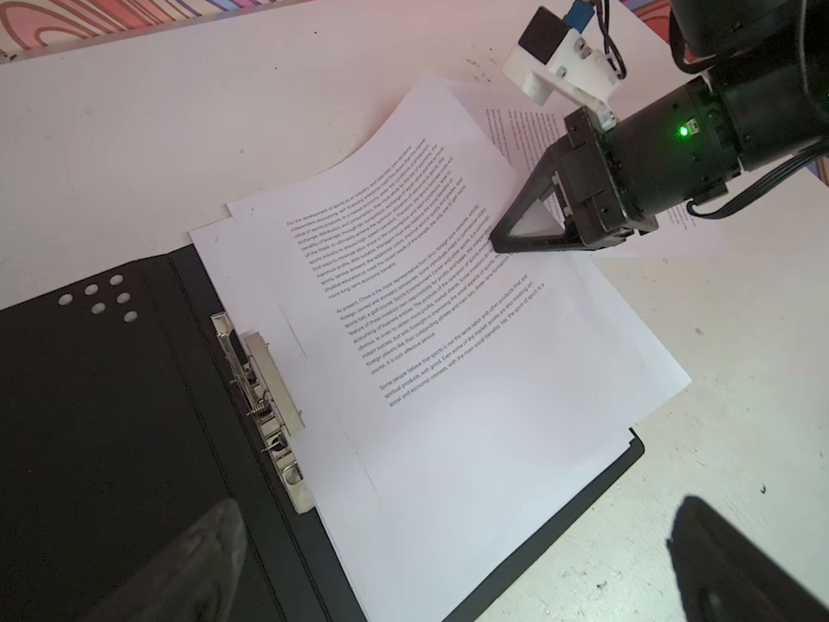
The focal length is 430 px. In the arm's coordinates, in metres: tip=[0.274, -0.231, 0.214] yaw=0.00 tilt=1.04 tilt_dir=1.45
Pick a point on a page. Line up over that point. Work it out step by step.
Page: pixel (409, 585)
Where the gripper would land: (383, 557)
Gap right in the image ≈ 0.016 m
Gap up in the image ≈ -0.014 m
Image right, in the arm's axes = (cos(yaw), sin(yaw)) = (cos(0.00), sin(0.00)) = (1.000, 0.000)
Image up, in the arm's axes = (-sin(yaw), cos(yaw)) = (0.000, 1.000)
Move = gap right × image right + gap up × image up = 0.016 × (1.000, 0.000) + (-0.014) × (0.000, 1.000) = (0.016, -0.014) m
Target = tip + move = (0.274, -0.231) + (0.016, -0.014) = (0.290, -0.245) m
Length of the move = √(0.016² + (-0.014)²) = 0.021 m
Lined up to begin with (within 0.02 m)? 0.021 ≥ 0.02, so no
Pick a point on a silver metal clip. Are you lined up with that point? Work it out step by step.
Silver metal clip: pixel (276, 416)
Where the gripper would land: (383, 557)
Gap right in the image ≈ -0.075 m
Gap up in the image ≈ 0.073 m
Image right, in the arm's axes = (cos(yaw), sin(yaw)) = (cos(0.00), sin(0.00)) = (1.000, 0.000)
Image up, in the arm's axes = (-sin(yaw), cos(yaw)) = (0.000, 1.000)
Move = gap right × image right + gap up × image up = -0.075 × (1.000, 0.000) + 0.073 × (0.000, 1.000) = (-0.075, 0.073) m
Target = tip + move = (0.274, -0.231) + (-0.075, 0.073) = (0.199, -0.158) m
Length of the move = √((-0.075)² + 0.073²) = 0.105 m
Lined up (within 0.02 m)? 0.105 ≥ 0.02, so no
